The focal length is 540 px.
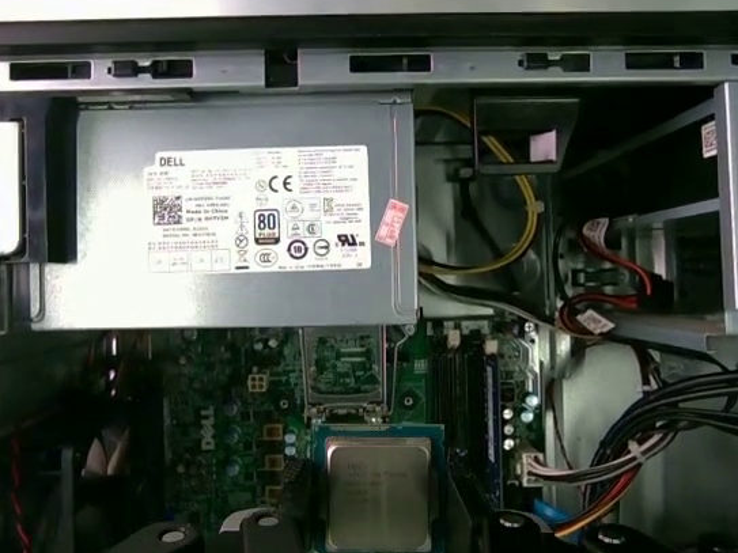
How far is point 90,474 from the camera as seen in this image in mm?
218

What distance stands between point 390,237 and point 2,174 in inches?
5.06

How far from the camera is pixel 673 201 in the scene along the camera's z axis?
0.225m

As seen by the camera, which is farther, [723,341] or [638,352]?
[638,352]

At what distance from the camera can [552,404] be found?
333 mm

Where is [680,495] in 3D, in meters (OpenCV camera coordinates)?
(0.199, 0.140, 0.349)

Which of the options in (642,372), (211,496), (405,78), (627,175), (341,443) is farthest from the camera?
(211,496)

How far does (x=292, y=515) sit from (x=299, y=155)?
0.114m

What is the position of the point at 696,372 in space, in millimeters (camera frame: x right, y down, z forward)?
(170, 50, 285)

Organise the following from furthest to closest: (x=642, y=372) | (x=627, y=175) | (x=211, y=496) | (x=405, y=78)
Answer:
(x=211, y=496) → (x=642, y=372) → (x=627, y=175) → (x=405, y=78)

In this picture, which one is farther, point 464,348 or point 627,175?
point 464,348

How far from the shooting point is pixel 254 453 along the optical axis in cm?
32.2

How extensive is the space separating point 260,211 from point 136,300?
52 mm

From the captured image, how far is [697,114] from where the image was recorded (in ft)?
0.671

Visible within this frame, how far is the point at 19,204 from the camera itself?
6.60 inches

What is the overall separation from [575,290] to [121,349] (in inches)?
10.56

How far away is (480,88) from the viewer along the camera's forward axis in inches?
7.18

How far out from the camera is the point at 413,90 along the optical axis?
18.4 centimetres

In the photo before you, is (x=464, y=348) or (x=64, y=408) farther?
(x=464, y=348)

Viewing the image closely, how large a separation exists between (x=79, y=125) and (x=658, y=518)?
0.390m

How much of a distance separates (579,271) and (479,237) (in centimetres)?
6.5

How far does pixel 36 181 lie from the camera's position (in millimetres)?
168

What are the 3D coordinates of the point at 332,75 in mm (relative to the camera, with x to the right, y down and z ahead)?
(-12, -66, 175)
